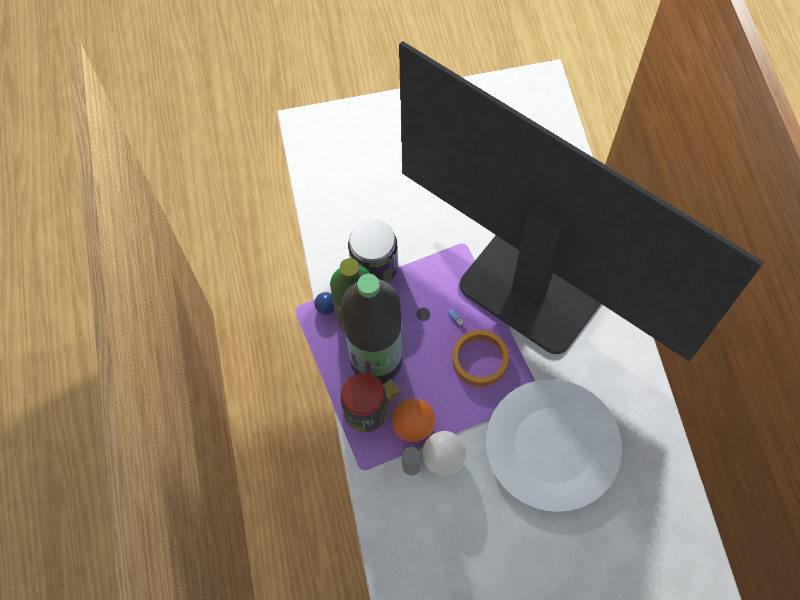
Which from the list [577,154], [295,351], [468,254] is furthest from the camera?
[295,351]

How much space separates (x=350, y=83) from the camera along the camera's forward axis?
2.946 meters

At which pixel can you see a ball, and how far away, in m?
(444, 453), 1.528 m

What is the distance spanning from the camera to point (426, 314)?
1690 mm

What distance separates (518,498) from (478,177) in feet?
1.661

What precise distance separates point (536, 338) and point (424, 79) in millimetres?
502

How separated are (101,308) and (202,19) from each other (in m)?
1.865

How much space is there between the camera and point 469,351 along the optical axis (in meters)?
1.665

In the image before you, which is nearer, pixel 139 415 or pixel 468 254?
pixel 139 415

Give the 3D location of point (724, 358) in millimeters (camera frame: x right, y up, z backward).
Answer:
(610, -110, -1852)

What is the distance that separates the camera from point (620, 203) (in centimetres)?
131.7

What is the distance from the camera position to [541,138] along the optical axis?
1318 millimetres

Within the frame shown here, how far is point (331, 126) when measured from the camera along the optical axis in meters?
1.849

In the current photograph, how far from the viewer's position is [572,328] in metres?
1.668

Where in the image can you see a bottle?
(373, 327)

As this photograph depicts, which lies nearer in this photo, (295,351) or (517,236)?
(517,236)

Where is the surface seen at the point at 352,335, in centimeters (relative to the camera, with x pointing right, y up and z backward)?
(-7.1, -5.3, -146.7)

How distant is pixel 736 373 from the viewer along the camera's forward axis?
1810 mm

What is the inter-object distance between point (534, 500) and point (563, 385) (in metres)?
0.198
